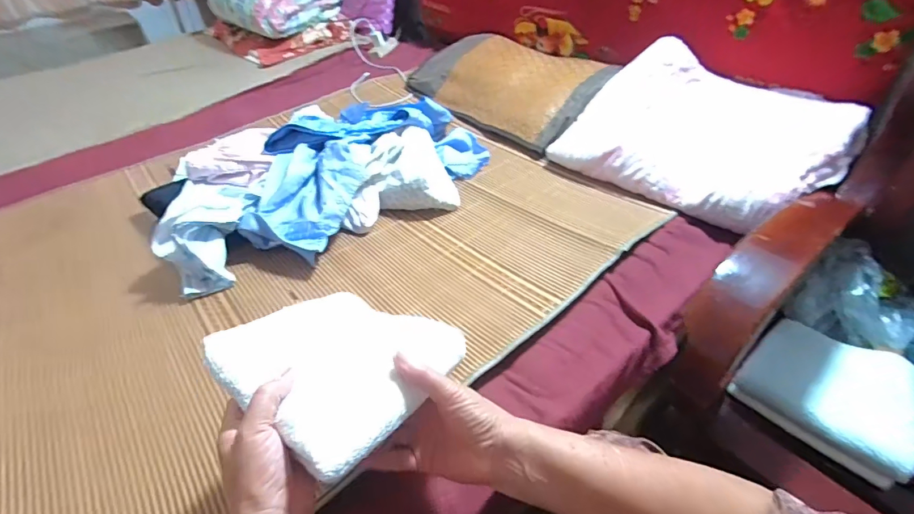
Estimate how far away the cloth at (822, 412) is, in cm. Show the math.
Edge pixels: (738, 369), (913, 477)
Physical span ≈ 28.0 cm
Span in the image = √((913 - 738)² + (477 - 369)²) = 206 px
Focal length ≈ 430 px
Distance = focal length · physical span / span in the image = 430 · 28.0 / 206 = 58.4 cm
